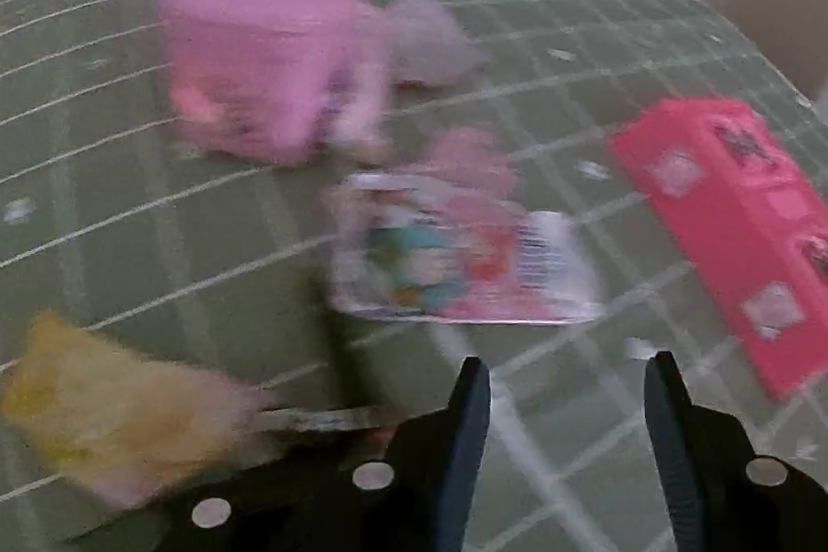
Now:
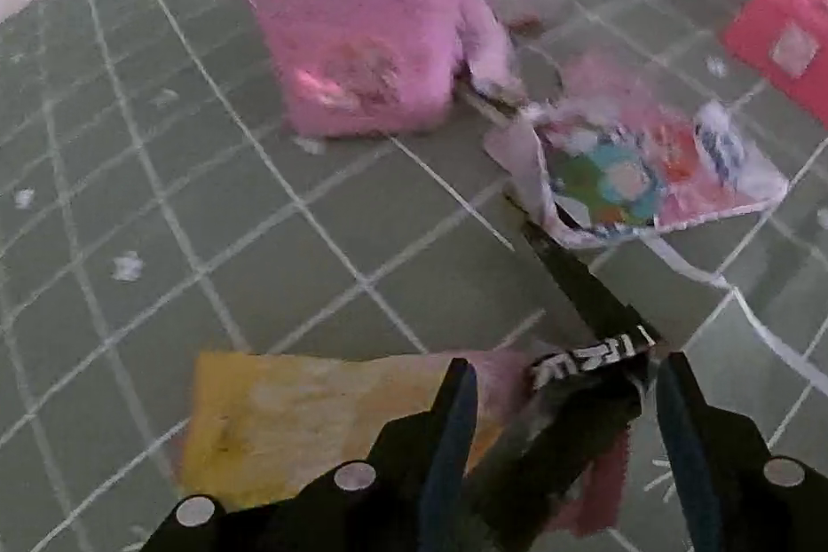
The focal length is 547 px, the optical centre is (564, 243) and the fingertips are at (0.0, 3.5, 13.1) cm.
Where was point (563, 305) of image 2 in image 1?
[335, 365]
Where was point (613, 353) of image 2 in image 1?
[343, 422]
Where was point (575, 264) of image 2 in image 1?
[340, 336]
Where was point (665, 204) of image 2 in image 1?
[459, 298]
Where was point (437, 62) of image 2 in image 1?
[295, 112]
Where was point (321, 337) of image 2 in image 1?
[129, 327]
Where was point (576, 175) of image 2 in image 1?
[390, 248]
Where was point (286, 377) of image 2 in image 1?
[91, 352]
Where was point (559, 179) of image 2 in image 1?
[377, 247]
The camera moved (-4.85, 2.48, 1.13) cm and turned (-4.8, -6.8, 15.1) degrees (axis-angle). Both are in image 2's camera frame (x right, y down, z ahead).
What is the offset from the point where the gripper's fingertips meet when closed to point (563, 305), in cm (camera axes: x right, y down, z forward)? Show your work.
Match in image 1: (335, 365)
Lens distortion: too large to triangulate
Depth ≈ 18.8 cm
Right of the camera = (x − centre x) × depth / focal length = (563 − 564) × 18.8 / 547 = 0.0 cm
Down from the camera = (y − centre y) × depth / focal length = (305 − 243) × 18.8 / 547 = 2.1 cm
From the fingertips = (right, down, depth) − fingertips = (0.0, 2.1, 18.8) − (0.0, 3.5, 13.1) = (0.0, -1.4, 5.7) cm
Is that point where the fingertips would close? no
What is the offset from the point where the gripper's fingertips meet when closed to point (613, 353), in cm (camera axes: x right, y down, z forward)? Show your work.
Match in image 1: (343, 422)
Lens distortion: too large to triangulate
Depth ≈ 14.6 cm
Right of the camera = (x − centre x) × depth / focal length = (613 − 564) × 14.6 / 547 = 1.3 cm
Down from the camera = (y − centre y) × depth / focal length = (353 − 243) × 14.6 / 547 = 2.9 cm
From the fingertips = (right, down, depth) − fingertips = (1.3, 2.9, 14.6) − (0.0, 3.5, 13.1) = (1.3, -0.6, 1.5) cm
Is that point where the fingertips would close? no
